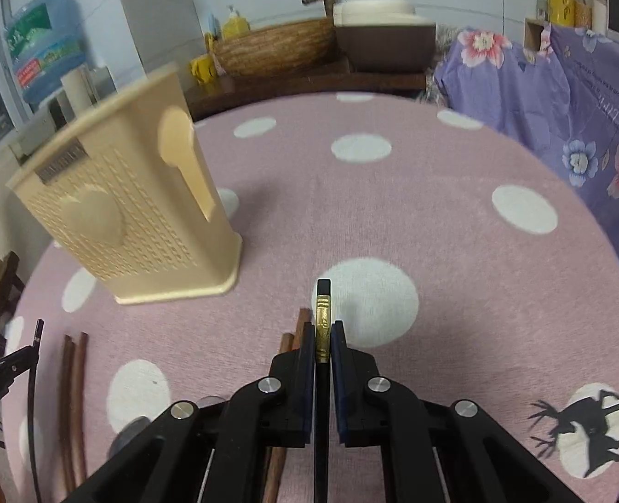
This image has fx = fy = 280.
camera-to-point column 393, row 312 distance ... 17.4 cm
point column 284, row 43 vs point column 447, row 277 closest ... point column 447, row 277
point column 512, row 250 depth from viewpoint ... 18.4 cm
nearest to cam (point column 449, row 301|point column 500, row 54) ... point column 449, row 301
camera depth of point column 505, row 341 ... 14.2 cm
